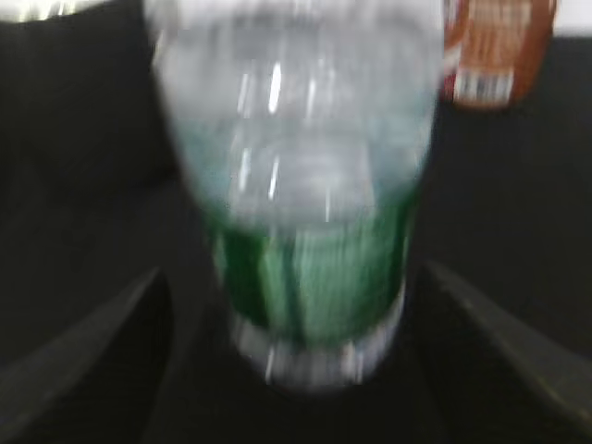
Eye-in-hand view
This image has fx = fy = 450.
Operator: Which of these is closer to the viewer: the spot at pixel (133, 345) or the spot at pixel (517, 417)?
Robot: The spot at pixel (517, 417) is closer to the camera.
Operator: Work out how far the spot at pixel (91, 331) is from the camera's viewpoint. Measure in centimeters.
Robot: Depth: 8.8 cm.
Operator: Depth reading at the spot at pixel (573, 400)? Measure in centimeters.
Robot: 6.4 cm from the camera.
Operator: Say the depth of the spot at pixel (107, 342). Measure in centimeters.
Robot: Roughly 8.4 cm.
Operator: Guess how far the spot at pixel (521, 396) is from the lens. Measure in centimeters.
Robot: Its depth is about 7.1 cm.
